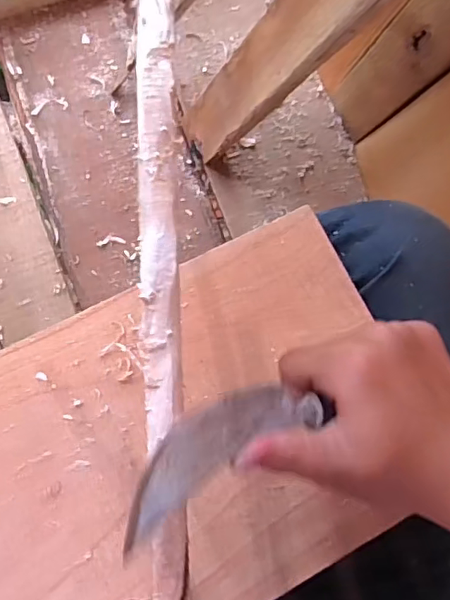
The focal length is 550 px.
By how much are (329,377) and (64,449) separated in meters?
0.168

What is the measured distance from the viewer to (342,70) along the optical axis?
0.580 m

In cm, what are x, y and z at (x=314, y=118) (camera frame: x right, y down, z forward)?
(9.2, -20.1, 62.1)

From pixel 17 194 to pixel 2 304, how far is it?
119 millimetres

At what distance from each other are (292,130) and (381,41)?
0.453 ft

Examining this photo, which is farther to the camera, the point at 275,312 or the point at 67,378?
the point at 275,312

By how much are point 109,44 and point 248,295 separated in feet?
1.263

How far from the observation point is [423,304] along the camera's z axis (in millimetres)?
400

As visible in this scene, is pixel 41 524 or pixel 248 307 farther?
pixel 248 307

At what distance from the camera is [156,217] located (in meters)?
0.213

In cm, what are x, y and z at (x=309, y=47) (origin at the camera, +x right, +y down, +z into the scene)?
(5.6, -17.9, 39.6)

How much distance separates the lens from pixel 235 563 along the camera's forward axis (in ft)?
1.136

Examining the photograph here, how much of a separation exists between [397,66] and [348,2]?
16.1cm

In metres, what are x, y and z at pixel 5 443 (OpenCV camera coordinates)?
(-0.134, 0.086, 0.322)

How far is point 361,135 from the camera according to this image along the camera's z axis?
60.4 cm

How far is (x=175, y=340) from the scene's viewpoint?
0.222 m

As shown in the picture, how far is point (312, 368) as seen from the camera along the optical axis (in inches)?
10.73

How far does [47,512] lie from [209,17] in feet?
1.726

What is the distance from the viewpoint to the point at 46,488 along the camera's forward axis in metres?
0.325

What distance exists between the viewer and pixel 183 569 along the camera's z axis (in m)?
0.226
